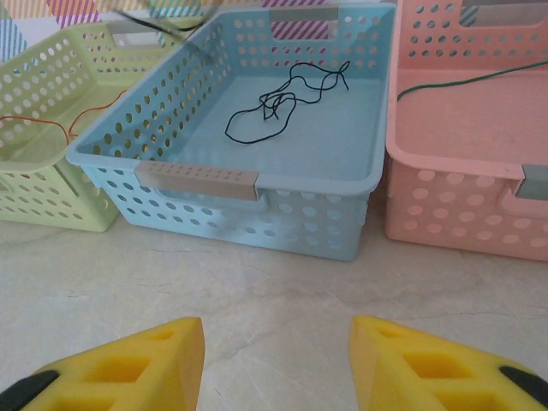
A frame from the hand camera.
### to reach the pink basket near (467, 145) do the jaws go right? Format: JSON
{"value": true}

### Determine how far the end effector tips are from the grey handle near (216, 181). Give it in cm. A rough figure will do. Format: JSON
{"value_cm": 11}

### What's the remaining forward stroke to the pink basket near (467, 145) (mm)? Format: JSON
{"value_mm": 227}

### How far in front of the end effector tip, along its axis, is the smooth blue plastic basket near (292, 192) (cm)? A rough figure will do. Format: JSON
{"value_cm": 10}

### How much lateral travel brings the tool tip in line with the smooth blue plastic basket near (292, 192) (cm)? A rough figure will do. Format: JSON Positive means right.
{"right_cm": 1}

